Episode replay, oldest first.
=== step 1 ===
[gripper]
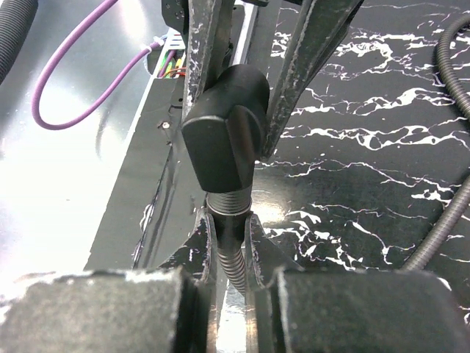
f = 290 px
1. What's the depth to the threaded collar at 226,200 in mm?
124 mm
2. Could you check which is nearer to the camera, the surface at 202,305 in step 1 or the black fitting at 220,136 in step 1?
the surface at 202,305 in step 1
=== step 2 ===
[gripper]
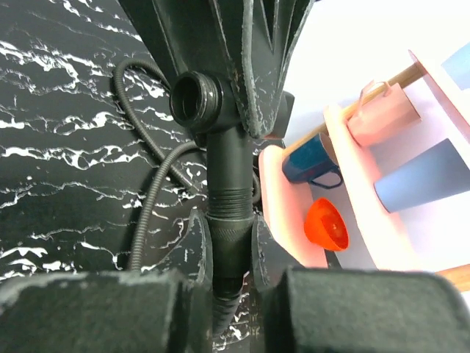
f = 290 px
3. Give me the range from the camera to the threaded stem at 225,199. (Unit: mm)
118 mm
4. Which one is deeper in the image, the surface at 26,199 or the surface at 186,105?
the surface at 26,199
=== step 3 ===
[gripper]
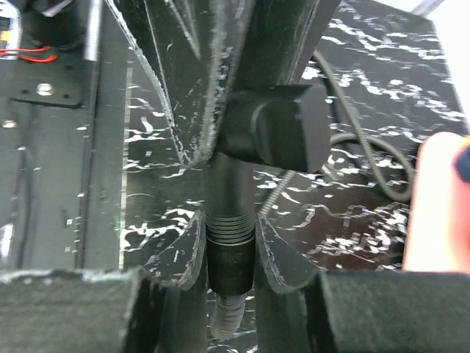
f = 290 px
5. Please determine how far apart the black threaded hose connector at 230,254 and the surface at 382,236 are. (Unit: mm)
416 mm
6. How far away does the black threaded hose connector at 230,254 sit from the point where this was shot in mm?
112 mm
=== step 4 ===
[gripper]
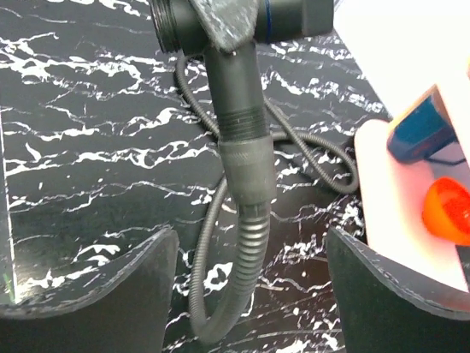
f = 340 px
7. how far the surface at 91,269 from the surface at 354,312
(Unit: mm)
267 mm
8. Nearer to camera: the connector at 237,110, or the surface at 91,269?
the connector at 237,110
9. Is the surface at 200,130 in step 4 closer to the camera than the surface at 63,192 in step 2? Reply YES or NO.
NO
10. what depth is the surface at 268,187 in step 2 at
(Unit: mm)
584 mm
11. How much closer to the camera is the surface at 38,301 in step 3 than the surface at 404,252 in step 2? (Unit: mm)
413 mm
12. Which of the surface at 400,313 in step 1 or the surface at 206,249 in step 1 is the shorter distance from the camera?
the surface at 400,313 in step 1
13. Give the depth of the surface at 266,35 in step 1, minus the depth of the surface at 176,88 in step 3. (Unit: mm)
332 mm
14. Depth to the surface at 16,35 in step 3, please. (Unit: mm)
341 mm
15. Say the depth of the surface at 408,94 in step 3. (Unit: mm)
586 mm
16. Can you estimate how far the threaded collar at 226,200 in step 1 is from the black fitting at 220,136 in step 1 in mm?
45 mm
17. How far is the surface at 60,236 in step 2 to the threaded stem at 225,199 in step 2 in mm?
245 mm
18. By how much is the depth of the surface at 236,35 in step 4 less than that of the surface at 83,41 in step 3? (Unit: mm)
251 mm
